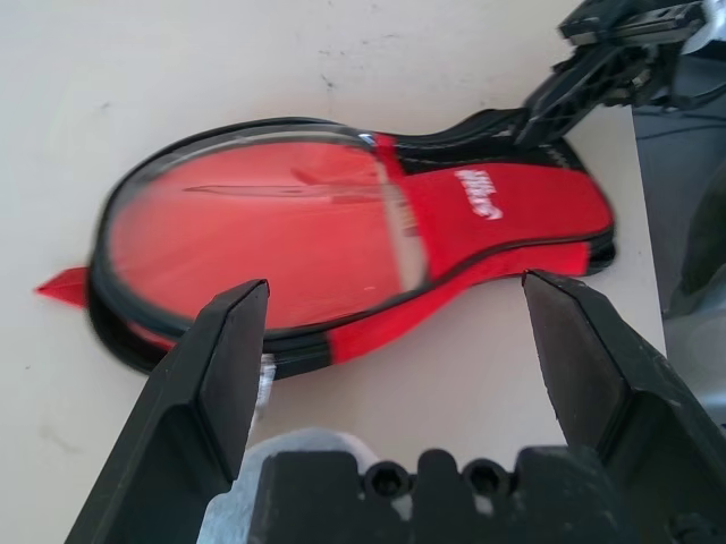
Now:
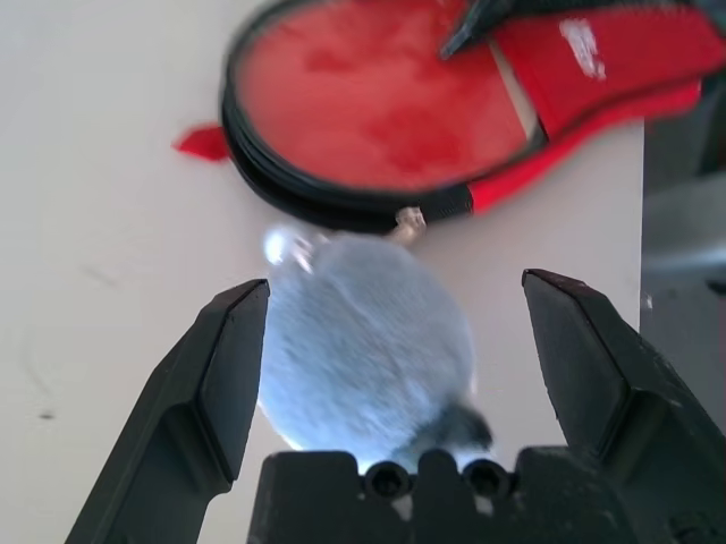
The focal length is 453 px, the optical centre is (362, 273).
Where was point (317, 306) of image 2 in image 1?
hidden
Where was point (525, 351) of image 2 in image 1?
hidden
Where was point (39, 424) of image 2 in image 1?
out of view
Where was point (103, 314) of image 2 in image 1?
[84, 479]
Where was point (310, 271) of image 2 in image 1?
hidden
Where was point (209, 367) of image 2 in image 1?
on the gripper
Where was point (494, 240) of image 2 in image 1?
[506, 393]
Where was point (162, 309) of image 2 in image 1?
hidden
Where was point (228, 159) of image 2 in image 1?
hidden
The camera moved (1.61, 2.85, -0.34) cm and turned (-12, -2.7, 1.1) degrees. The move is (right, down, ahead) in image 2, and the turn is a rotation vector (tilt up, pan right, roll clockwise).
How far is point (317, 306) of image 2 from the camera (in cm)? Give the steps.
Same point in image 1: hidden, so can't triangulate
Estimated depth ≈ 15.5 cm
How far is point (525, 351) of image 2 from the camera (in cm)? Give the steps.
Same point in image 1: hidden, so can't triangulate
Estimated depth ≈ 21.2 cm
